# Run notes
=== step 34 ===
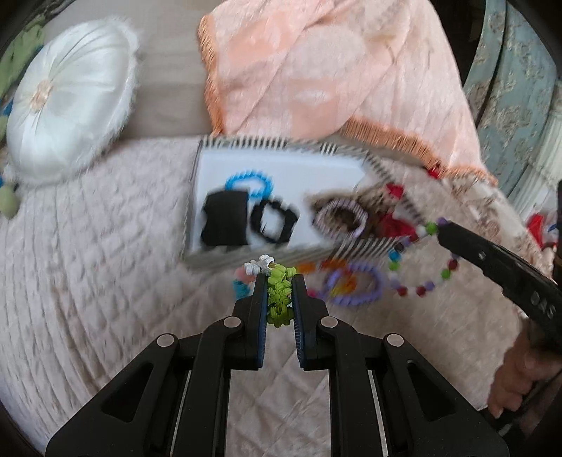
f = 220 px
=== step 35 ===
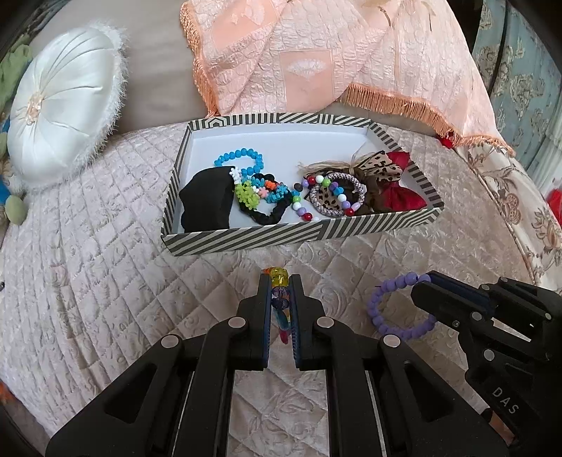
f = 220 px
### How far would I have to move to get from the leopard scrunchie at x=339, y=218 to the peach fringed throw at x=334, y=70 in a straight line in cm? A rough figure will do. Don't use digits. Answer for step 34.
Thirty-three centimetres

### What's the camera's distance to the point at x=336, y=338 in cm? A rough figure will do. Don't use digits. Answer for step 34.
Seven centimetres

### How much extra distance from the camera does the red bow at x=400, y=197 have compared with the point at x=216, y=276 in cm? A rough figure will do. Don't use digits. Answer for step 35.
Six centimetres

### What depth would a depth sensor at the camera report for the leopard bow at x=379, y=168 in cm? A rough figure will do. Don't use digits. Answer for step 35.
Twenty-five centimetres

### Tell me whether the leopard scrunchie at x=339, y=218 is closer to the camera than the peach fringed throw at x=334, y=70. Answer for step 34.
Yes

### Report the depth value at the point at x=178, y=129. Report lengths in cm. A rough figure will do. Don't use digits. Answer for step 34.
Forty-three centimetres

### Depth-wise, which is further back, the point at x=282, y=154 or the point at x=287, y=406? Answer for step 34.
The point at x=282, y=154

